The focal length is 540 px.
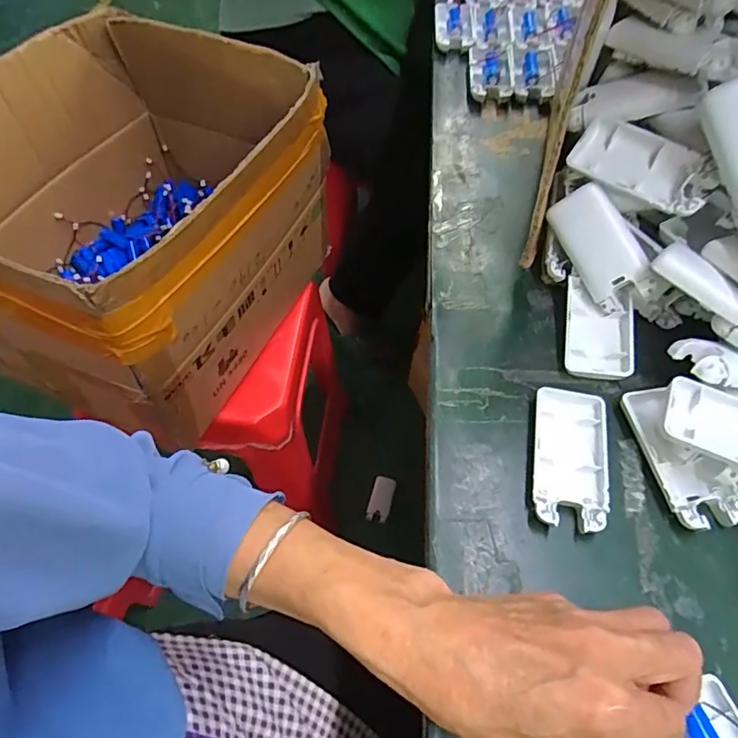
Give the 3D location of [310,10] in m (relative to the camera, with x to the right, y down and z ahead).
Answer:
(-0.083, -0.506, 0.757)

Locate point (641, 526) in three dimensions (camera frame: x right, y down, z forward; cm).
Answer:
(16.9, 9.7, 33.1)

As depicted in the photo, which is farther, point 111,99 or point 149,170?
point 149,170

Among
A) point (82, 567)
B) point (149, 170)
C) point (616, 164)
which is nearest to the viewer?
point (82, 567)

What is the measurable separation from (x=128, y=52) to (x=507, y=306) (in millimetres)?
571

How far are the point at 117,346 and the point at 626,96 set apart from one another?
0.441 m

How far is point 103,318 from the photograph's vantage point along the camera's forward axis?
0.421 meters

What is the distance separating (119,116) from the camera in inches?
27.73

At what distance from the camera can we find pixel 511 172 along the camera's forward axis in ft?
1.642

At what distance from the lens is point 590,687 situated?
214 millimetres

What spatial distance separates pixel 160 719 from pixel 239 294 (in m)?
0.382

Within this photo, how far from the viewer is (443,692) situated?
22.6 cm

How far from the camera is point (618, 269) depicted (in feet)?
1.237

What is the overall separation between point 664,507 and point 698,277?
0.148m

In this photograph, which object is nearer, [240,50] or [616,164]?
[616,164]

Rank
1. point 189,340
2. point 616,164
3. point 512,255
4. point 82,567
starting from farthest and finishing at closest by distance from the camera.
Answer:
point 189,340, point 512,255, point 616,164, point 82,567

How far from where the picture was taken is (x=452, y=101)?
1.782ft

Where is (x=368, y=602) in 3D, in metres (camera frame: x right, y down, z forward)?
(0.000, 0.109, 0.249)

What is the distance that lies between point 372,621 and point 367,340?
959 millimetres

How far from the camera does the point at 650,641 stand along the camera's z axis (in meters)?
0.234

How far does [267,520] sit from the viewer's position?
28.9 cm

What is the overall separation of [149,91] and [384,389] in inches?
29.20

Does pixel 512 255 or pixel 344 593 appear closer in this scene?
pixel 344 593
